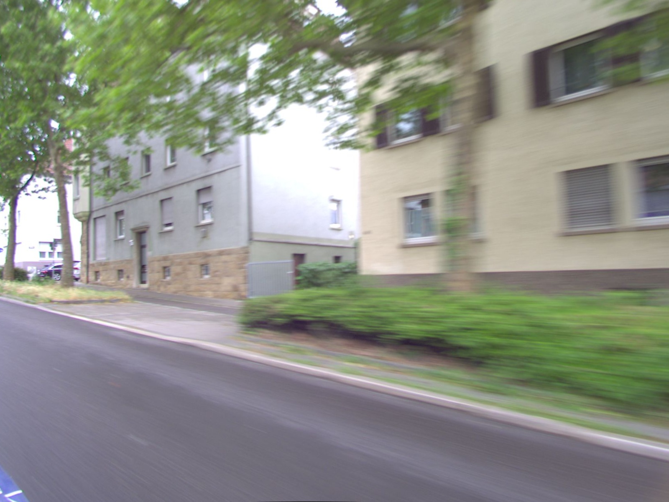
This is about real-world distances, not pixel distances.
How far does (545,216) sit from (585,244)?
102 centimetres

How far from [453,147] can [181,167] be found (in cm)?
1679

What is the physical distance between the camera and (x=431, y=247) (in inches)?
464

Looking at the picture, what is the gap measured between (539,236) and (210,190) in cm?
1368

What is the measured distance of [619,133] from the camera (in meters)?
9.29

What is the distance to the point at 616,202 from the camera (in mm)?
9339

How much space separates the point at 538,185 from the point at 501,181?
902mm

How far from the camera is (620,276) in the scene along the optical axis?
362 inches

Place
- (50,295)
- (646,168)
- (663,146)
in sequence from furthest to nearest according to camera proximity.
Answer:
(50,295), (646,168), (663,146)

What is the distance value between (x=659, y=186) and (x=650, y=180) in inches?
8.4

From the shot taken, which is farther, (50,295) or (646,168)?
(50,295)

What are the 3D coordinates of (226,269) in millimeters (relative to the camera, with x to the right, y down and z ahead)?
(-4594, 754, 17379)

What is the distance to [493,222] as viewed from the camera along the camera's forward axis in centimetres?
1081

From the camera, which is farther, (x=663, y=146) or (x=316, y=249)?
(x=316, y=249)

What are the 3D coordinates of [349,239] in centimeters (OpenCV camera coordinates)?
(76, -61, 2263)

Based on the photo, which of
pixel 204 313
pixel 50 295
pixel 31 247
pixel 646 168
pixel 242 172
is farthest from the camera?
pixel 31 247

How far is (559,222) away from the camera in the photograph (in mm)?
9908

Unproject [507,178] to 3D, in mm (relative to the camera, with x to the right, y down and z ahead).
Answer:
(4293, -1774, 10682)

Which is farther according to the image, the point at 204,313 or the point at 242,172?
the point at 242,172

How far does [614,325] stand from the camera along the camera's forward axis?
423 cm

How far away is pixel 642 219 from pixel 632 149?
144cm

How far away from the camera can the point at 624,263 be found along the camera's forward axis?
9169 millimetres

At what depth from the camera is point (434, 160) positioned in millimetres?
11828
